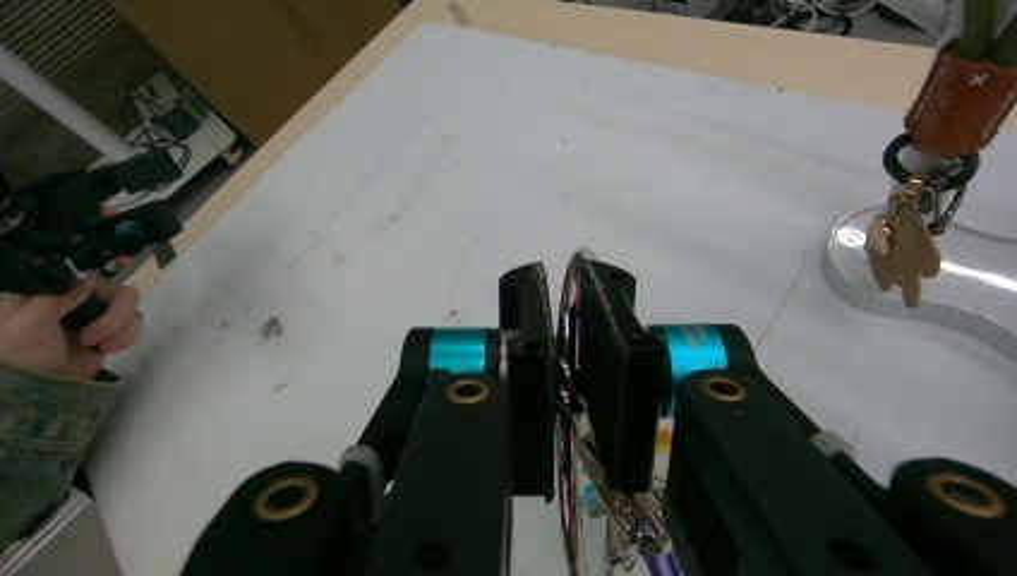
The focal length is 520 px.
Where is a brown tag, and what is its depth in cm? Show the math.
Location: (958, 114)
Endpoints: (937, 154), (985, 61)
Size in the image = √((985 − 937)² + (154 − 61)²) = 105 px
True size ≈ 3.3 cm
Distance = focal length × true size ÷ size in the image = 520 × 3.3 ÷ 105 = 16.3 cm
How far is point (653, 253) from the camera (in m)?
0.312
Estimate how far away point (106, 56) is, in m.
2.146
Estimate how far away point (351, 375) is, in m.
0.348
